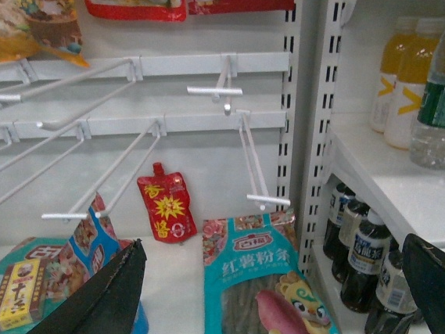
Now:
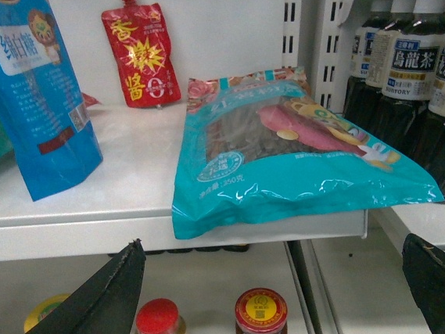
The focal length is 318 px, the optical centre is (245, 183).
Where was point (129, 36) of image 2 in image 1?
[158, 194]
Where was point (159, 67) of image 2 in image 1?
[180, 215]
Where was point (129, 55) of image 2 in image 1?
[157, 208]
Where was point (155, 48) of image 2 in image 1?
[177, 201]
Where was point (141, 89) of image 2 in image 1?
[167, 231]
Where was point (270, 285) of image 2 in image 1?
out of view
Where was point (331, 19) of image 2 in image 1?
[315, 175]
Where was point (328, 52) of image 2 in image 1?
[312, 195]
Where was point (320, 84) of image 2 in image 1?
[306, 215]
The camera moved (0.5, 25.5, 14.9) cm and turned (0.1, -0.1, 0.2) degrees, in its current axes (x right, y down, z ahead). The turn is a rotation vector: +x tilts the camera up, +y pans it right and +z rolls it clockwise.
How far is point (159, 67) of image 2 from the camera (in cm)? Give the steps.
Same point in image 1: (180, 215)
Lens distortion: small
Corrected for the turn = (180, 215) rotated by (-0.1, 0.1, -0.2) degrees = (181, 216)
Parallax in y = 216 - 67 = 149 px
Pixels from centre = 216 - 183 = 33 px
Depth = (focal length * move down - pixels from centre * move ahead) / parallax = (318 * 25.5 - 33 * 14.9) / 149 = (8109 - 491.7) / 149 = 7617.3 / 149 = 51.1 cm
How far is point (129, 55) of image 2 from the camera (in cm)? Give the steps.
Same point in image 1: (157, 208)
Lens distortion: small
Corrected for the turn = (157, 208) rotated by (-0.1, 0.1, -0.2) degrees = (158, 209)
Parallax in y = 209 - 55 = 154 px
Pixels from centre = 209 - 183 = 26 px
Depth = (focal length * move down - pixels from centre * move ahead) / parallax = (318 * 25.5 - 26 * 14.9) / 154 = (8109 - 387.4) / 154 = 7721.6 / 154 = 50.1 cm
